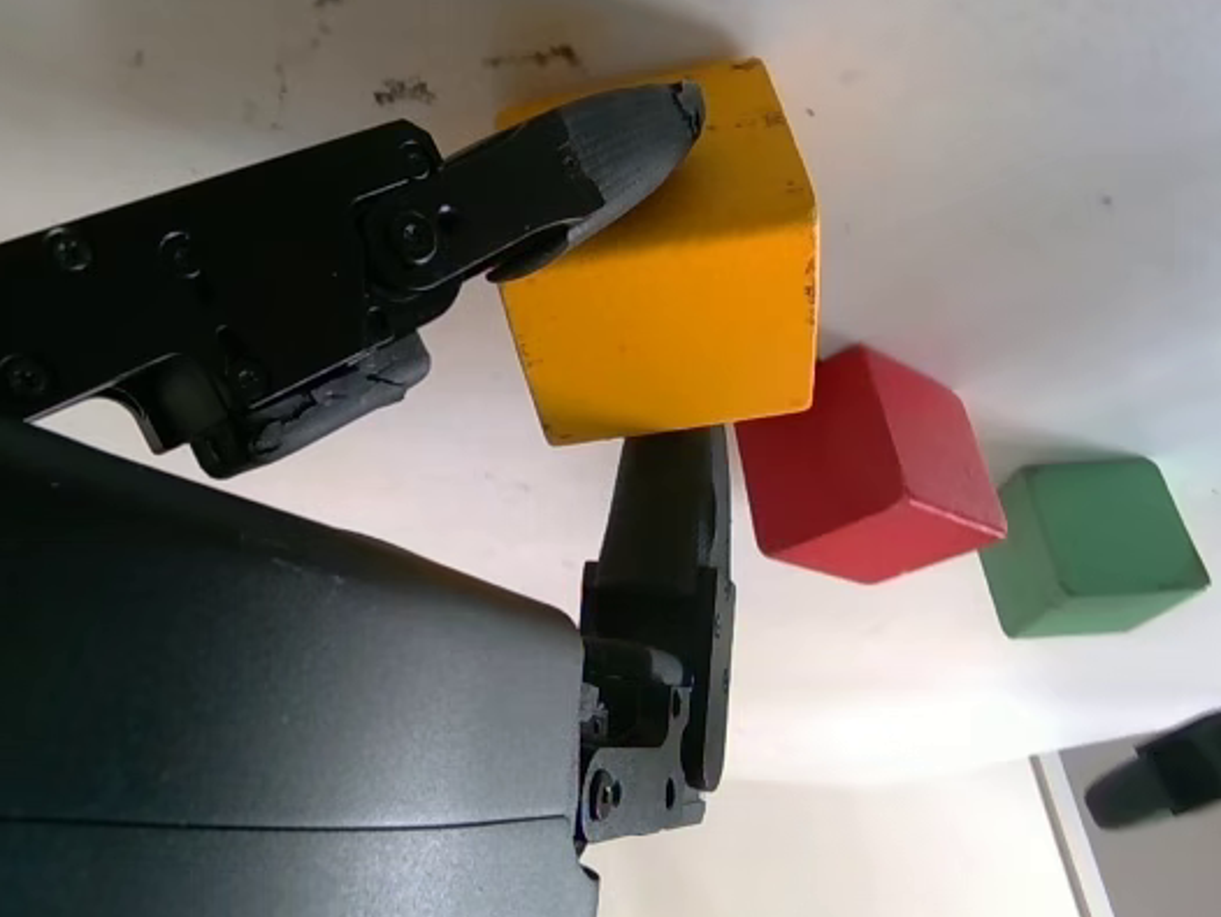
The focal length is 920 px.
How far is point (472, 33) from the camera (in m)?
0.160
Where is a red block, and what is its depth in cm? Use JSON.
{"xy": [867, 484], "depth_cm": 22.4}
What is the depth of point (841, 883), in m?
0.956
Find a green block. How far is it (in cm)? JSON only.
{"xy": [1099, 558], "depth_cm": 29.9}
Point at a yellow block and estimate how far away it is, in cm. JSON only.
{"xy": [660, 295], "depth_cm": 13.6}
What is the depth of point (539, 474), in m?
0.300
